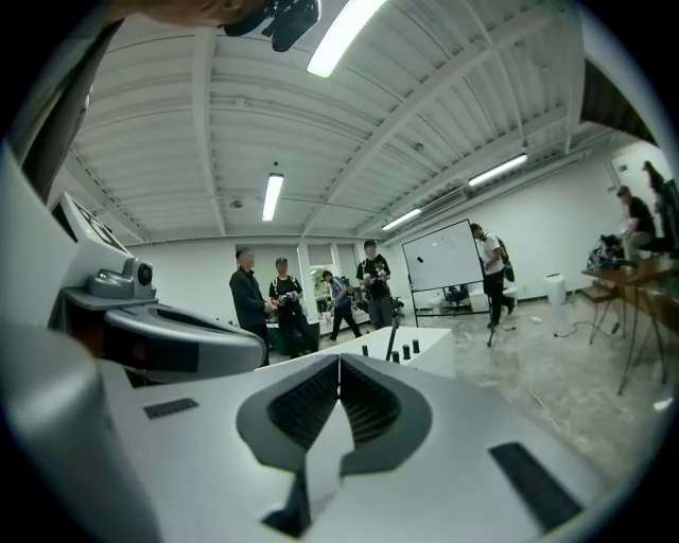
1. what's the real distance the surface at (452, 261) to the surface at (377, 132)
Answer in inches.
78.8 inches
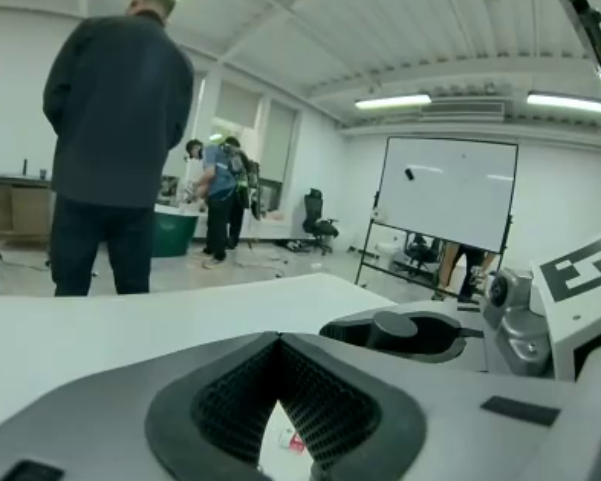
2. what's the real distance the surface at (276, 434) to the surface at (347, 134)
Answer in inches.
188.6 inches
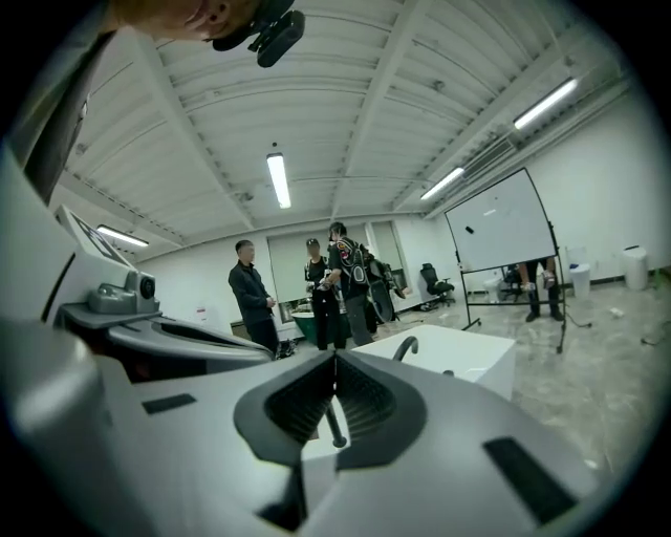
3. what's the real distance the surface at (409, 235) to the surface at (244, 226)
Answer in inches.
160.8 inches
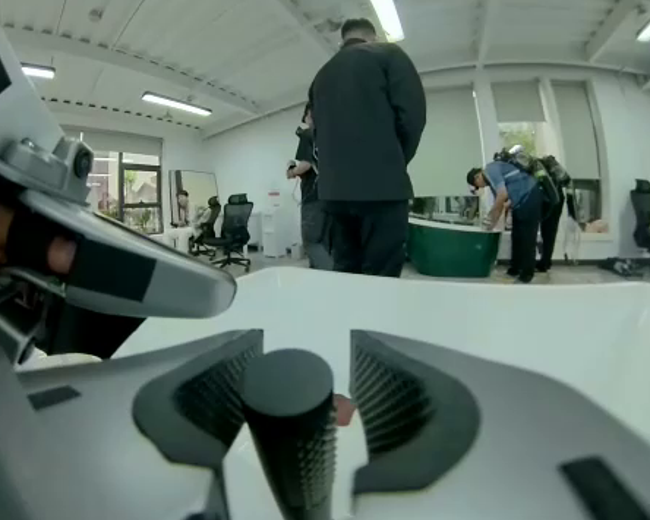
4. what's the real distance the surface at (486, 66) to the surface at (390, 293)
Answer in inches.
137.4 inches
